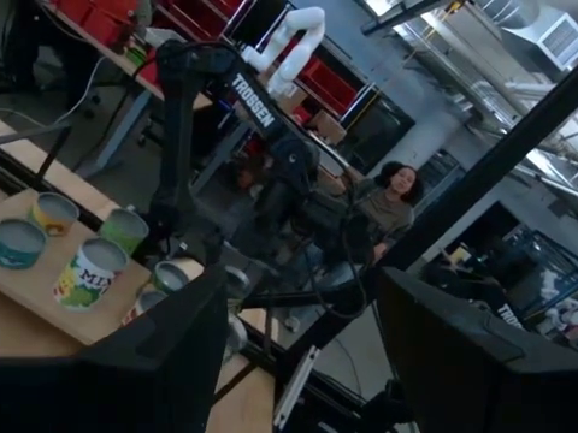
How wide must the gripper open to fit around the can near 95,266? approx. 5.6cm
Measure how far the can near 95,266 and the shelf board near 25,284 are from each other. approx. 10.2cm
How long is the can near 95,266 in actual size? approx. 10.2cm
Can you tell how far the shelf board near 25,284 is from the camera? approx. 49.5cm
